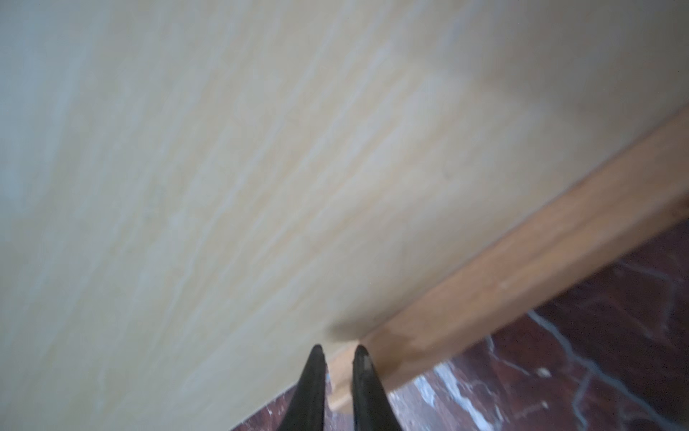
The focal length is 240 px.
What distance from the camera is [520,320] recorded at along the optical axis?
122 mm

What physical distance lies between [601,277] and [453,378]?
0.273ft

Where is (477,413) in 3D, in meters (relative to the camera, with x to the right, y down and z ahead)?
(0.072, 0.095, 0.124)

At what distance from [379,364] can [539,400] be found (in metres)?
0.076

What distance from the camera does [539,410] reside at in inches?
4.46

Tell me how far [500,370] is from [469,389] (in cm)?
1.8

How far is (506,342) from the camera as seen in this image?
0.123 m

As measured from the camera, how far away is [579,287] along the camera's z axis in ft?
0.371

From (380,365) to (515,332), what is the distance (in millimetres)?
70

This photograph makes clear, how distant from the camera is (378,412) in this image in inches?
2.45

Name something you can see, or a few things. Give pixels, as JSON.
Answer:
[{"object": "wooden rail", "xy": [521, 268]}]

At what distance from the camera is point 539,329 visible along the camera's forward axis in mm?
118

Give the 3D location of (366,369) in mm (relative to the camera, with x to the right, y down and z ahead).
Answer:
(10, 46, 78)

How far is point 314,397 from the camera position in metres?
0.068

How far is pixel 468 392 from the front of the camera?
127mm
